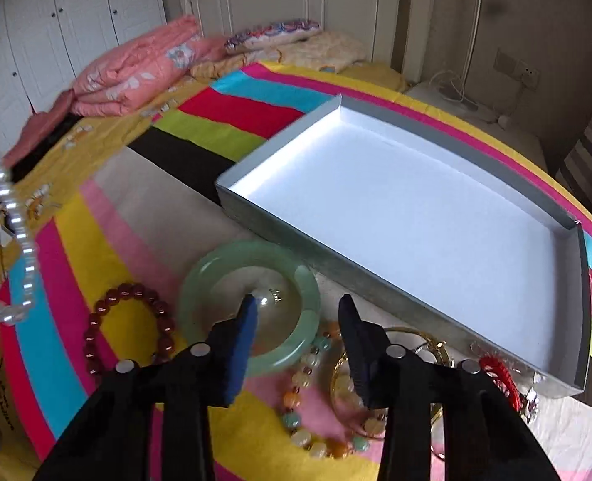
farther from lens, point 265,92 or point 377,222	point 265,92
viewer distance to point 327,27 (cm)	79.2
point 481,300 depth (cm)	13.9
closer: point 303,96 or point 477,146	point 477,146
